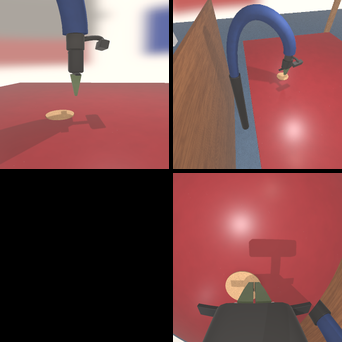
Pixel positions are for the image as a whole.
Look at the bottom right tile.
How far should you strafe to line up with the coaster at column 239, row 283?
left 34 mm

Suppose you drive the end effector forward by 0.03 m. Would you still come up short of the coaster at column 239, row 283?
yes

